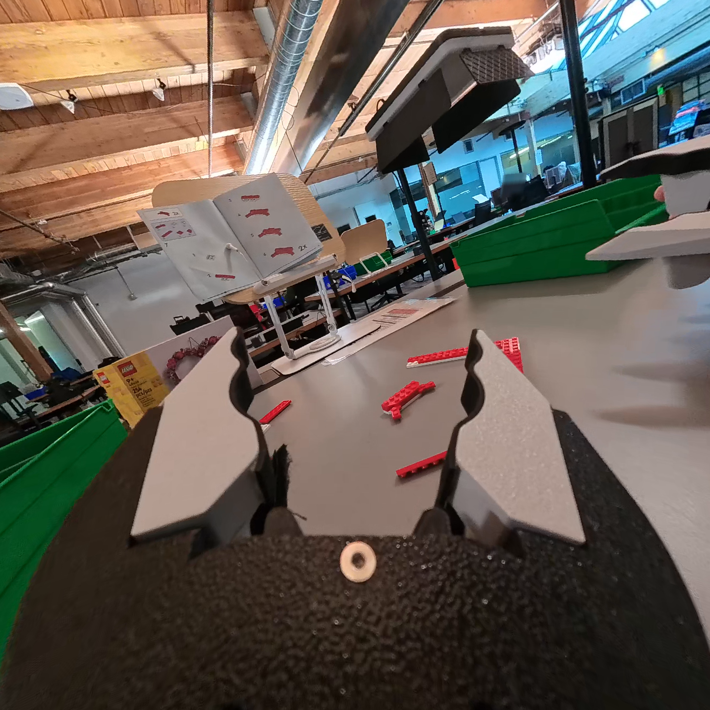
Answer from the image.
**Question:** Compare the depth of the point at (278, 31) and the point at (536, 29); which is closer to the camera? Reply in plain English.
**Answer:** Closer: the point at (278, 31)

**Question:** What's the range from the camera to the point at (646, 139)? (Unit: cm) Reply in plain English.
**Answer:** It's about 142 cm away.

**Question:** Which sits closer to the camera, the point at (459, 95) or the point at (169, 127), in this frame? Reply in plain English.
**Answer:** The point at (459, 95), it seems.

